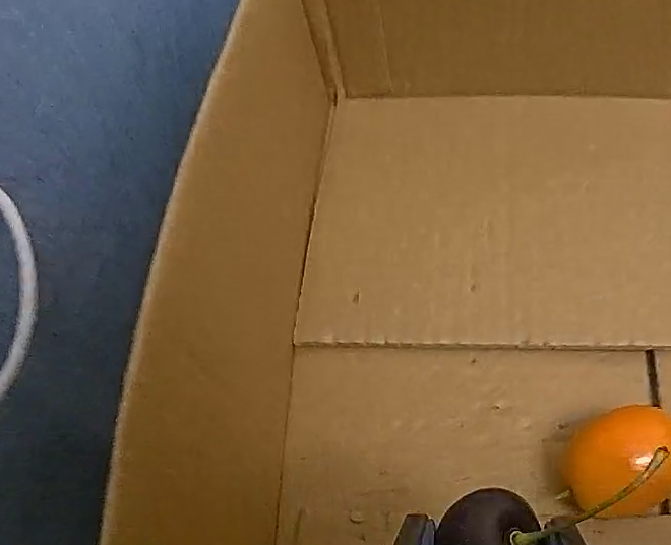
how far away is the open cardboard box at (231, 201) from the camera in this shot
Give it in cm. 23.8
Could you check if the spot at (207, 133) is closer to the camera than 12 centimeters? No
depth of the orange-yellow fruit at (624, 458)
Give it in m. 0.215
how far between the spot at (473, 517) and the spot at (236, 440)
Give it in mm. 112
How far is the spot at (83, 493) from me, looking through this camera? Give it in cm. 21.9
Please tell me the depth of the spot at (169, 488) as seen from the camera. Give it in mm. 185
